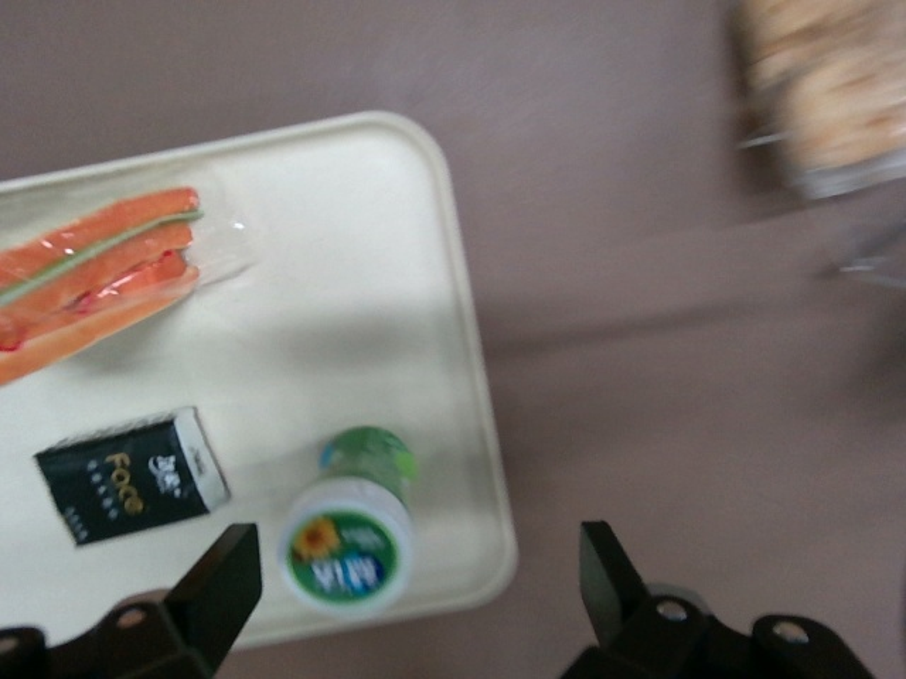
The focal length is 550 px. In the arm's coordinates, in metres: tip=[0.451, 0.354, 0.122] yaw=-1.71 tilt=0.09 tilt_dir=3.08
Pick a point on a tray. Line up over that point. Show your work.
Tray: pixel (347, 326)
Spot straight below the gripper: (440, 384)
Error right in the picture ≈ -0.047 m
Error up in the picture ≈ 0.033 m
Picture right, in the arm's axes = (cos(yaw), sin(yaw)) = (cos(-1.71), sin(-1.71)) = (-0.139, -0.990)
Picture up, in the arm's axes = (-sin(yaw), cos(yaw)) = (0.990, -0.139)
Move = error right * picture right + error up * picture up = -0.047 * (-0.139, -0.990) + 0.033 * (0.990, -0.139) = (0.039, 0.042) m
Goal = tip + move = (0.451, 0.354) + (0.039, 0.042) = (0.490, 0.396) m
Length of the move = sqrt(0.039^2 + 0.042^2) = 0.057 m
Already lined up (within 0.02 m)? 0.057 >= 0.02, so no
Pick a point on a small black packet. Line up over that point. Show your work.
Small black packet: pixel (139, 474)
Spot straight below the gripper: (440, 384)
Error right in the picture ≈ -0.148 m
Error up in the picture ≈ -0.033 m
Picture right, in the arm's axes = (cos(yaw), sin(yaw)) = (cos(-1.71), sin(-1.71)) = (-0.139, -0.990)
Picture up, in the arm's axes = (-sin(yaw), cos(yaw)) = (0.990, -0.139)
Move = error right * picture right + error up * picture up = -0.148 * (-0.139, -0.990) + (-0.033) * (0.990, -0.139) = (-0.012, 0.151) m
Goal = tip + move = (0.451, 0.354) + (-0.012, 0.151) = (0.439, 0.505) m
Length of the move = sqrt((-0.012)^2 + 0.151^2) = 0.151 m
Already lined up (within 0.02 m)? 0.151 >= 0.02, so no
